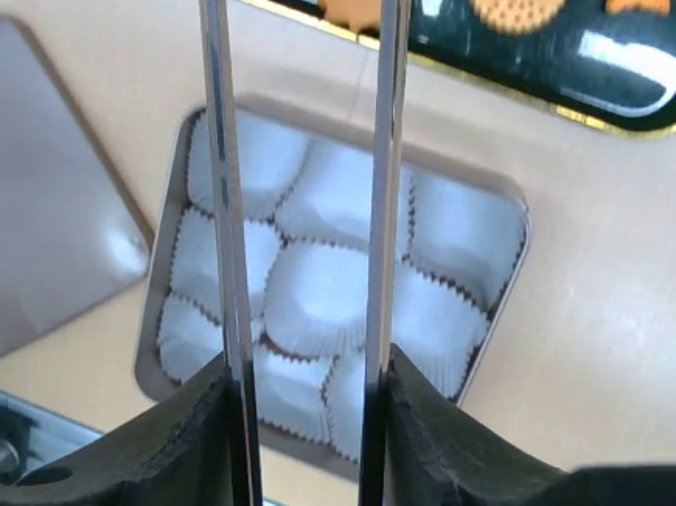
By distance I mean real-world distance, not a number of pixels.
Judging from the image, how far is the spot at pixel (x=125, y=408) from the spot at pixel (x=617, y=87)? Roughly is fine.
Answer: 38 centimetres
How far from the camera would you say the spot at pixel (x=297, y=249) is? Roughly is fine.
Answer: 35 centimetres
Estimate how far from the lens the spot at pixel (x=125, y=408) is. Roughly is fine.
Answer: 44 centimetres
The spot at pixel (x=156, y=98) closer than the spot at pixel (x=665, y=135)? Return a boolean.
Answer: false
